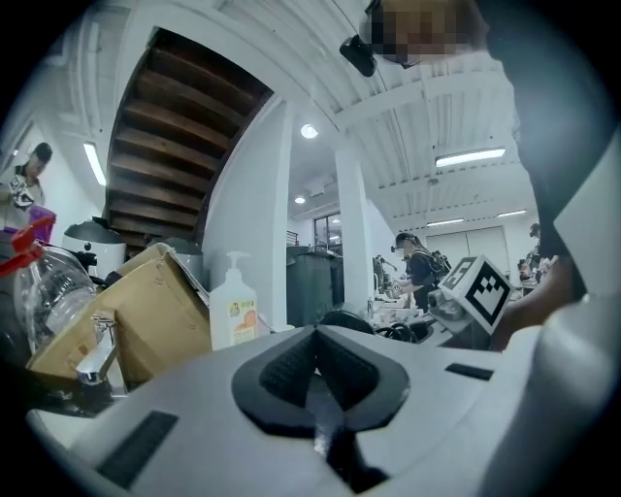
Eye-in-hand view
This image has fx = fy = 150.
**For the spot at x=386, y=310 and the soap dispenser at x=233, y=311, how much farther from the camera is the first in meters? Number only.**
0.88

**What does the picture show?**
A fisheye view past a black gripper shows a cardboard box, a white pump bottle, a dark wooden staircase and several people in a white room.

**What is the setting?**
It is a white indoor workspace with ceiling lights and a staircase.

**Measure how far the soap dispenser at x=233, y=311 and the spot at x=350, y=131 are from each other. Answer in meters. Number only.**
2.19

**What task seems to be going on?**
Possibly handling items with hand-held grippers

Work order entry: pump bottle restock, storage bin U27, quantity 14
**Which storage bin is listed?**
The storage bin listed is U27.

